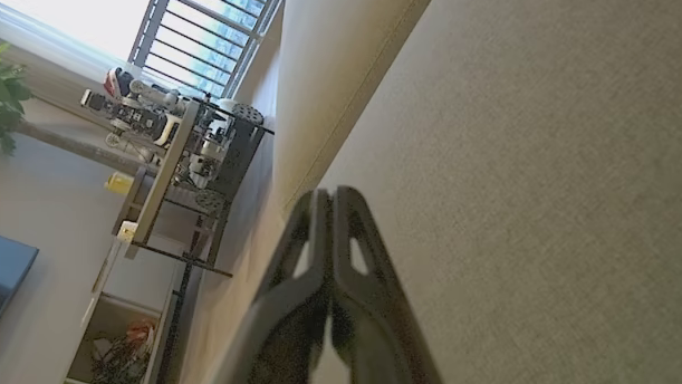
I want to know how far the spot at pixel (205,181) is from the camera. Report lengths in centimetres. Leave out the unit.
300
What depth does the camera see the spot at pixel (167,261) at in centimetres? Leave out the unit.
288
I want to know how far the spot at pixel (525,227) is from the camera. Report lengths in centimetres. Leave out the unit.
22
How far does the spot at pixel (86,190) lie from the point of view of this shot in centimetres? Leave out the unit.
334
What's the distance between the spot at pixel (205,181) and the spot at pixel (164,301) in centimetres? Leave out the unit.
66
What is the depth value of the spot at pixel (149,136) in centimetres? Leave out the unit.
289
